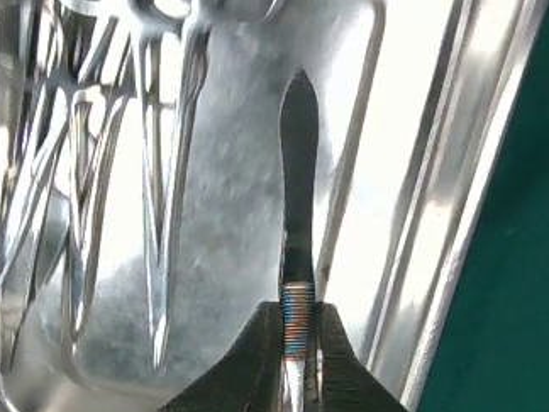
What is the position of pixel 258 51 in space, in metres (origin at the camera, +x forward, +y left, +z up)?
(0.215, 0.005, 0.049)

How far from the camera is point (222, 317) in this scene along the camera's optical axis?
0.818 feet

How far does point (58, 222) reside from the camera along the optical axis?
9.35 inches

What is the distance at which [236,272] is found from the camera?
243 millimetres

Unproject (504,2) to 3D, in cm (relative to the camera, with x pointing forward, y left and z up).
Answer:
(20.4, -7.2, 6.4)

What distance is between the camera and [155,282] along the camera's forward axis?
24.5cm

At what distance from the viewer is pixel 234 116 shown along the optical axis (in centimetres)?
22.2

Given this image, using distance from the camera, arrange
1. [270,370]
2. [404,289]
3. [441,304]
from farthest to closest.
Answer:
1. [404,289]
2. [441,304]
3. [270,370]

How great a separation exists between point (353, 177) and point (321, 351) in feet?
0.407

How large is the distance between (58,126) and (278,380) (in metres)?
0.150

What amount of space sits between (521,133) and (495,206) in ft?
0.089

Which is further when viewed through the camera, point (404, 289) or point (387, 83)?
point (404, 289)

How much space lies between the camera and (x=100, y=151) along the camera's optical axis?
22.8cm

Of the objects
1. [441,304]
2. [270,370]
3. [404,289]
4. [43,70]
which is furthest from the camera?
[404,289]

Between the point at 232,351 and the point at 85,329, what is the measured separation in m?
0.157

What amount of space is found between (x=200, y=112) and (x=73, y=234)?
0.212ft

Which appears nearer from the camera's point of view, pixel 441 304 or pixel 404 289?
pixel 441 304

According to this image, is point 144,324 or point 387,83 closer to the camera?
point 387,83

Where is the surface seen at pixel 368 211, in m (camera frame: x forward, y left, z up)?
(0.232, -0.033, -0.002)

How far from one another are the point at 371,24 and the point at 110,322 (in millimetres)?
144

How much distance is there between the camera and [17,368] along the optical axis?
261 millimetres

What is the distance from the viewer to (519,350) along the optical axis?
0.248m

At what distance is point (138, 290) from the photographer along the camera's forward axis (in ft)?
0.810
